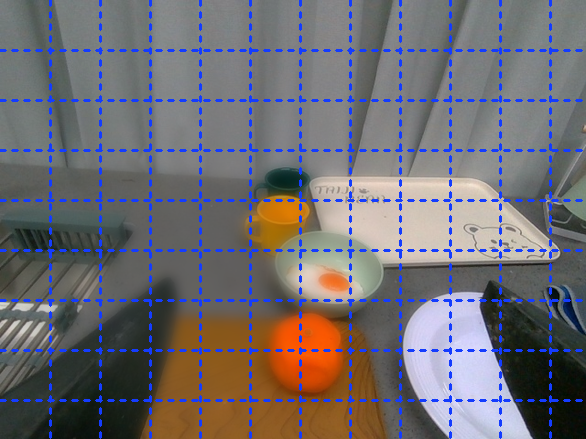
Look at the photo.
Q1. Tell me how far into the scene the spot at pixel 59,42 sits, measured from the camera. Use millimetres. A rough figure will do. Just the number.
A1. 641

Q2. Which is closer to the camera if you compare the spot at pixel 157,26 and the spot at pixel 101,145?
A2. spot at pixel 157,26

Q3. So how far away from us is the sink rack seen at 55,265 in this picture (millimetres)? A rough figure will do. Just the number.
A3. 603

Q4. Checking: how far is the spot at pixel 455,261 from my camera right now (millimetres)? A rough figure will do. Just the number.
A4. 554

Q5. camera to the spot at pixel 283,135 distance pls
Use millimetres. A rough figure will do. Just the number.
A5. 713

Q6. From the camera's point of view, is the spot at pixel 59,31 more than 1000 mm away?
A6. no

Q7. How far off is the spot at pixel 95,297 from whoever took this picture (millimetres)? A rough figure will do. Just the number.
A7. 467

